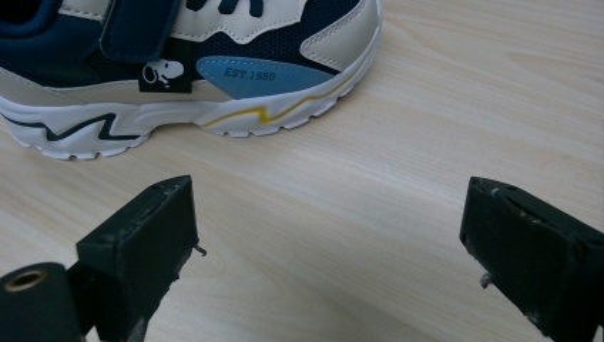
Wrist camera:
I'd like the distance from the camera to point (x=103, y=101).
A: 15.2 cm B: 8.6 cm
A
How far are point (x=222, y=237) and point (x=121, y=42) from each other?
A: 9.8 cm B: 14.3 cm C: 6.7 cm D: 4.6 cm
A
How much further away from here is point (x=315, y=151) than point (x=121, y=42)?
A: 11.7 cm B: 5.8 cm
B
Relative to the camera, is point (x=63, y=181) farther off than point (x=516, y=311)?
A: Yes B: No
A
How far away does point (x=222, y=237) sit from the point where this was shot?
A: 26.0 cm B: 15.9 cm
B
At what distance from the camera does point (x=372, y=254) appear?
A: 15.2 cm B: 7.7 cm C: 21.3 cm D: 10.8 cm
A
